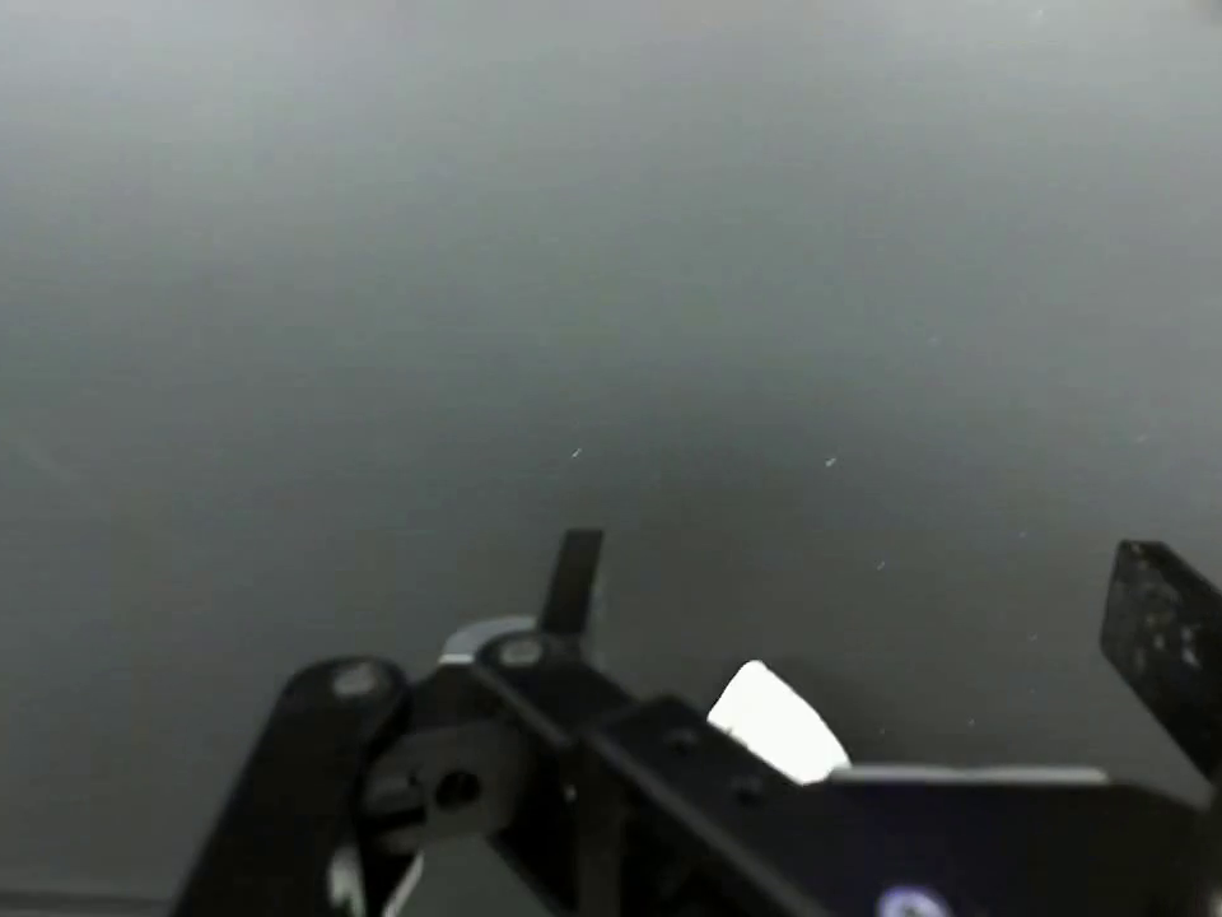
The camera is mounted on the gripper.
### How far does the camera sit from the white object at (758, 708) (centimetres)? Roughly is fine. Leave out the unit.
48

